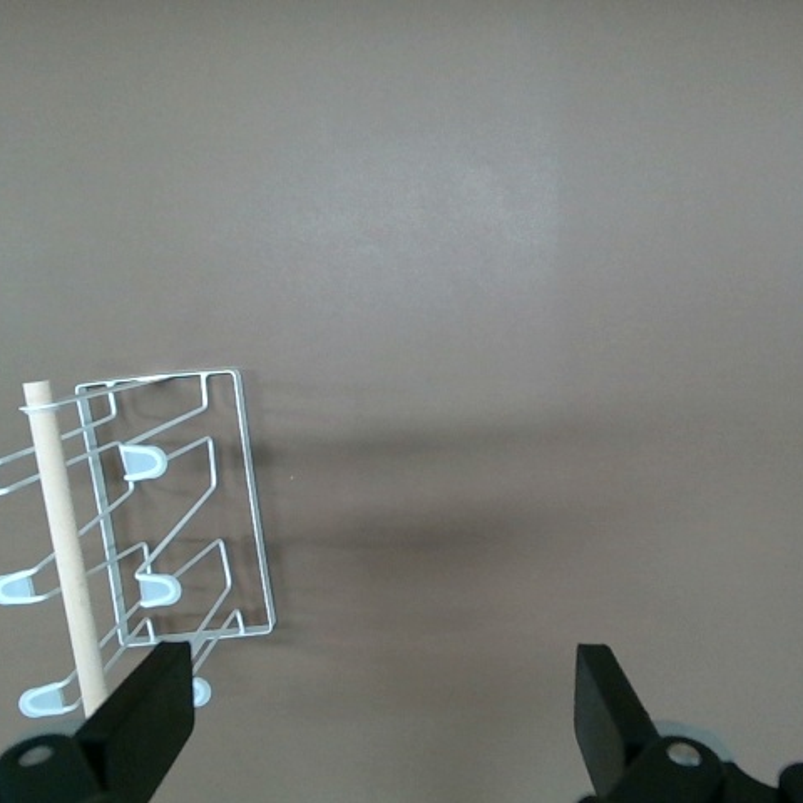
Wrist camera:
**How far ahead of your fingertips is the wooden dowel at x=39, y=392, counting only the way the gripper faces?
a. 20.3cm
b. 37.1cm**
a.

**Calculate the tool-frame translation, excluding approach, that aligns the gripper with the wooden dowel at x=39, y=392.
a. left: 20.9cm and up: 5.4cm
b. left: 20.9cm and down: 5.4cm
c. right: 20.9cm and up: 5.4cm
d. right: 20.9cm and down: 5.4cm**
a.

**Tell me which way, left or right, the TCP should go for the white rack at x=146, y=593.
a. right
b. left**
b.

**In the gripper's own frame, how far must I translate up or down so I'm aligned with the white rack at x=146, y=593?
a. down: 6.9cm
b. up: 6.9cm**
a.

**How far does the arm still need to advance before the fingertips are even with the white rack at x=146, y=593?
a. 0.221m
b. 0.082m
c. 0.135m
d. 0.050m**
a.

